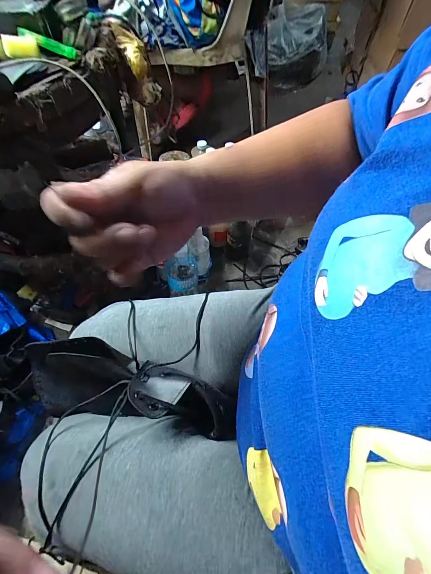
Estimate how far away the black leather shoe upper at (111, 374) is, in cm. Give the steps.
Endpoints: (31, 372), (235, 400)
True size: about 21.5 cm
Size in the image = sqrt((235 - 31)^2 + (400 - 372)^2) = 206 px
Focal length: about 300 px
Depth = focal length * true size / size in the image = 300 * 21.5 / 206 = 31.3 cm
